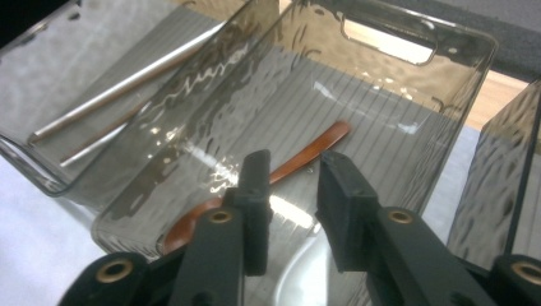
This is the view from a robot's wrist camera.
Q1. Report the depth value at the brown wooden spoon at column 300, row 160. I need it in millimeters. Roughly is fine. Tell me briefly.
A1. Roughly 238 mm from the viewpoint.

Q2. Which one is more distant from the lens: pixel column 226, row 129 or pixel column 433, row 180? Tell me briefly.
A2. Pixel column 226, row 129 is further.

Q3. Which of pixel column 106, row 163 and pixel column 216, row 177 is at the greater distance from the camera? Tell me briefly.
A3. Pixel column 216, row 177 sits farther back.

